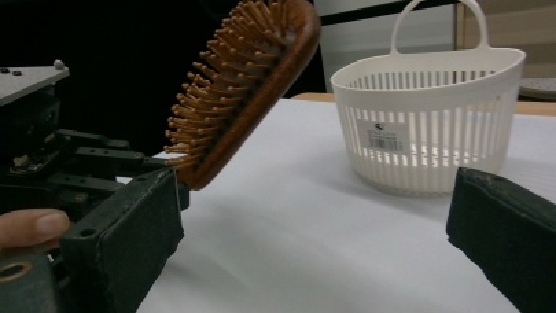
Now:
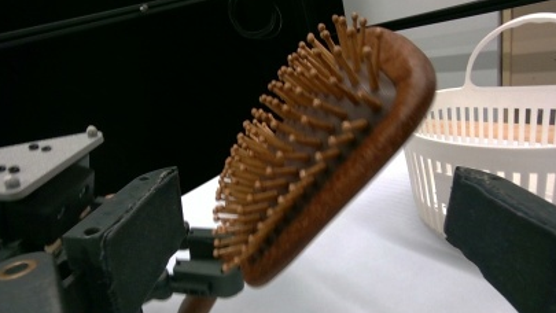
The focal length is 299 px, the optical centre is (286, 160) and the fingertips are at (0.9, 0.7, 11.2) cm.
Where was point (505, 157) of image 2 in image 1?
[412, 99]
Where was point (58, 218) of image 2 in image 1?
[28, 133]
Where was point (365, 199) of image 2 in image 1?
[307, 156]
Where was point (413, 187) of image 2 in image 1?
[346, 138]
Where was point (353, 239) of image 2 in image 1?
[292, 185]
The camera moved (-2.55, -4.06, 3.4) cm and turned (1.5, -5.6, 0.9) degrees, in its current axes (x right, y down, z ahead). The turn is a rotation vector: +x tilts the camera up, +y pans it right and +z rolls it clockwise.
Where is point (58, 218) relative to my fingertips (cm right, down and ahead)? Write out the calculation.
In image 1: (28, 133)
Lens distortion: small
Corrected for the turn = (28, 133) rotated by (-1.5, 5.6, -0.9) degrees = (75, 146)
Disparity in y = 146 - 218 = -72 px
Pixels from centre = 146 - 160 = -14 px
Depth = (focal length · move down - pixels from centre · move ahead) / disparity = (299 · (-4.06) - (-14) · 3.4) / (-72) = (-1213.94 - (-47.6)) / (-72) = -1166.34 / (-72) = 16.2 cm
Right of the camera = (x - centre x) · depth / focal length = (58 - 286) · 16.2 / 299 = -12.4 cm
Down from the camera = (y - centre y) · depth / focal length = (218 - 160) · 16.2 / 299 = 3.1 cm
Offset = (right, down, depth) - fingertips = (-12.4, 3.1, 16.2) - (0.9, 0.7, 11.2) = (-13.3, 2.4, 5.0) cm
Between the fingers? no
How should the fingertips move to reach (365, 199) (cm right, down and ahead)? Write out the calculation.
In image 1: (307, 156)
Lens distortion: small
Corrected for the turn = (307, 156) rotated by (-1.5, 5.6, -0.9) degrees = (337, 163)
Disparity in y = 163 - 199 = -36 px
Pixels from centre = 163 - 160 = 3 px
Depth = (focal length · move down - pixels from centre · move ahead) / disparity = (299 · (-4.06) - 3 · 3.4) / (-36) = (-1213.94 - 10.2) / (-36) = -1224.14 / (-36) = 34.0 cm
Right of the camera ≈ 9.1 cm
Down from the camera ≈ 4.5 cm
Offset = (right, down, depth) - fingertips = (9.1, 4.5, 34.0) - (0.9, 0.7, 11.2) = (8.2, 3.8, 22.8) cm
Between the fingers? no
